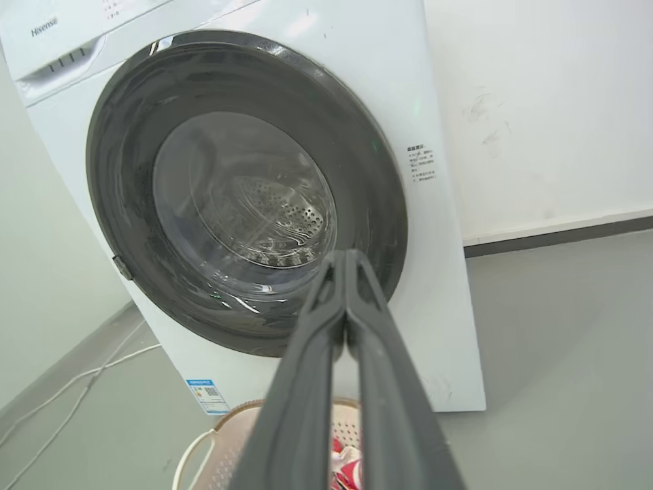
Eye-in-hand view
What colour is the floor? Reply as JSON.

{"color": "grey"}

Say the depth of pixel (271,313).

55.9 cm.

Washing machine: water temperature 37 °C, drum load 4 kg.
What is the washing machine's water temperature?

37 °C

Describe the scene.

A white front-loading washing machine with a dark round door stands on a grey floor near pale walls. A light basket holding something red and white sits in front of it, partly hidden by the grey gripper. A thin white cable runs along the floor on the left.

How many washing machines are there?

There is one washing machine.

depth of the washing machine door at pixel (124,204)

53.3 cm.

